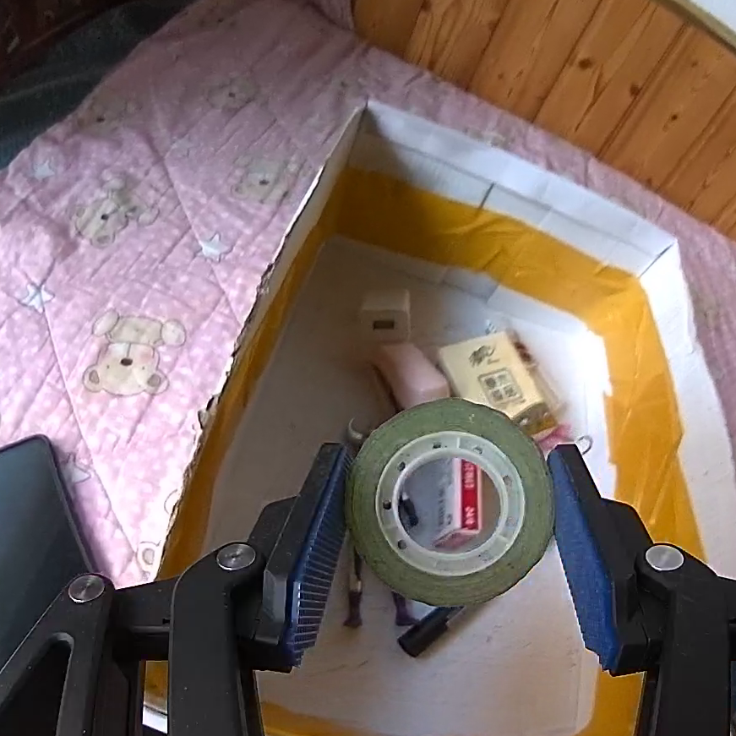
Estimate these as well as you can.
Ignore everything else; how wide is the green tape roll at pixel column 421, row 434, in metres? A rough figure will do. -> 0.05m
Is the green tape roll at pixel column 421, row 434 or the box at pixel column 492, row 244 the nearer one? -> the green tape roll
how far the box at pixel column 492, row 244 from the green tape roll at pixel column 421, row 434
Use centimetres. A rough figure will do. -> 24cm
